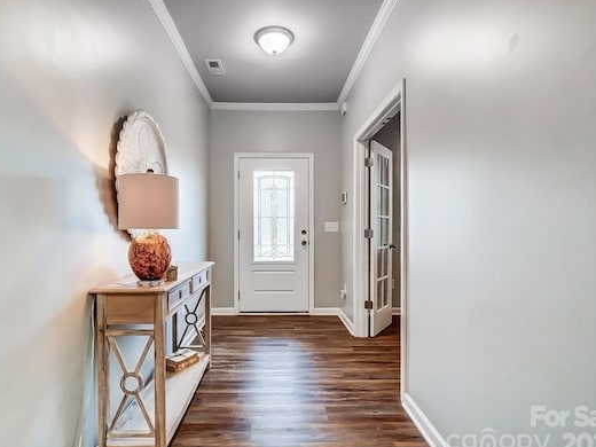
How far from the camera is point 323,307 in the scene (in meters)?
4.46

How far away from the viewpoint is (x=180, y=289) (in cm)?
189

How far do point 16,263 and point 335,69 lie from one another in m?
3.16

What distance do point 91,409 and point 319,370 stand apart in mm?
1625

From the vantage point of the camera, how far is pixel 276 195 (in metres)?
4.45

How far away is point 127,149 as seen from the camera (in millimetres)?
1873

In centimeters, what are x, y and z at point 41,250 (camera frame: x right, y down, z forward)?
(-91, 10, 121)

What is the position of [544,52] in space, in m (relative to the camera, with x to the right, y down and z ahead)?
(0.71, -0.50, 1.07)

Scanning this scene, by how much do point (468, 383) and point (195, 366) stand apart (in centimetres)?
177

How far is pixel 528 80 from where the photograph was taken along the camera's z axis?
3.72ft

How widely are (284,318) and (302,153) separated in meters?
2.05

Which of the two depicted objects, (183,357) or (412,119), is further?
(183,357)

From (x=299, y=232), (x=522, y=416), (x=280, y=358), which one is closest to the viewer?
(x=522, y=416)

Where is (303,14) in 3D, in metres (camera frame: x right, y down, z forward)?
(0.03, -1.50, 2.58)

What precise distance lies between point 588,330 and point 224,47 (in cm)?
306

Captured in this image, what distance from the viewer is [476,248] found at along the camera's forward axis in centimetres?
143

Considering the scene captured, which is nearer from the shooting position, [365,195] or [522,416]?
[522,416]

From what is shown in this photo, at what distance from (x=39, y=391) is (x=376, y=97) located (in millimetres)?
2747

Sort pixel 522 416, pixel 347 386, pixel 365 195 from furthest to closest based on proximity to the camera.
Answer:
pixel 365 195 → pixel 347 386 → pixel 522 416

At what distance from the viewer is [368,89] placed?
122 inches

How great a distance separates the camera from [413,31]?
2.10 m

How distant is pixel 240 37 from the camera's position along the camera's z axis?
285 centimetres

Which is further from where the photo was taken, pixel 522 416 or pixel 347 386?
pixel 347 386
